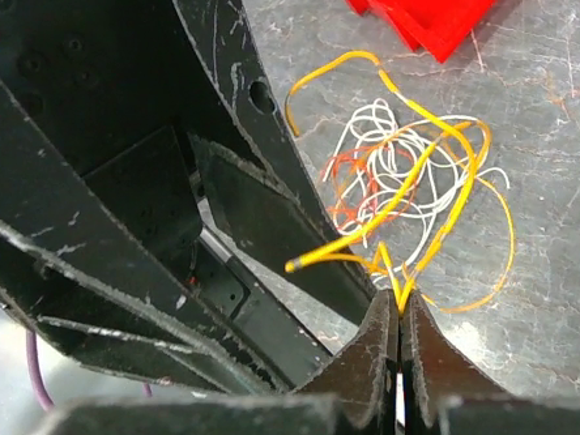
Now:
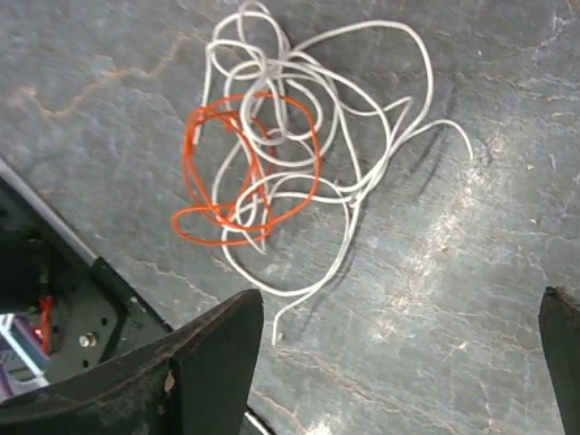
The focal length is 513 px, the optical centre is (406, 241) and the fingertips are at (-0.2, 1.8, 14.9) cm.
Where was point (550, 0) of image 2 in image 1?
[556, 111]
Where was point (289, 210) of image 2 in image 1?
[384, 221]
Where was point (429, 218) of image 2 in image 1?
[478, 228]
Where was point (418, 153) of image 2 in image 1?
[474, 189]
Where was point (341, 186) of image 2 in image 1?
[423, 205]
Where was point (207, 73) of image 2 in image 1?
[340, 139]
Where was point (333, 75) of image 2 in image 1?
[427, 142]
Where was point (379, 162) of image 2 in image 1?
[449, 191]
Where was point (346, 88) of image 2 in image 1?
[434, 150]
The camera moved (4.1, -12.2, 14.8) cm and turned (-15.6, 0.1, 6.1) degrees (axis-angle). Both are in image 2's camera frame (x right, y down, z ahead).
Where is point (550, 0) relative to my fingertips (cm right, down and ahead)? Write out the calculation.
In image 1: (556, 111)
Lens distortion: small
With the camera's turn undone = (556, 111) rotated by (15.6, -0.1, -6.1) degrees = (549, -71)
Disparity in y = -71 − 0 = -71 px
Pixels from centre = -71 − 241 = -312 px
Depth = (focal length × move down − pixels from centre × move ahead) / disparity = (513 × (-12.2) − (-312) × 14.8) / (-71) = (-6258.6 − (-4617.6)) / (-71) = -1641 / (-71) = 23.1 cm
Right of the camera ≈ 6.6 cm
Down from the camera ≈ -11.0 cm
From the fingertips = (right, down, depth) − fingertips = (6.6, -11.0, 23.1) − (-0.2, 1.8, 14.9) = (6.8, -12.8, 8.2) cm
Is that point where the fingertips would close? no
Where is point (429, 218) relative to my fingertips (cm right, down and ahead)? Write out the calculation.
In image 1: (478, 228)
Lens distortion: small
With the camera's turn undone = (478, 228) rotated by (15.6, -0.1, -6.1) degrees = (471, 76)
Disparity in y = 76 − 218 = -142 px
Pixels from centre = 76 − 241 = -165 px
Depth = (focal length × move down − pixels from centre × move ahead) / disparity = (513 × (-12.2) − (-165) × 14.8) / (-142) = (-6258.6 − (-2442)) / (-142) = -3816.6 / (-142) = 26.9 cm
Right of the camera = (x − centre x) × depth / focal length = (429 − 406) × 26.9 / 513 = 1.2 cm
Down from the camera = (y − centre y) × depth / focal length = (218 − 241) × 26.9 / 513 = -1.2 cm
From the fingertips = (right, down, depth) − fingertips = (1.2, -1.2, 26.9) − (-0.2, 1.8, 14.9) = (1.4, -3.0, 12.0) cm
Is that point where the fingertips would close? no
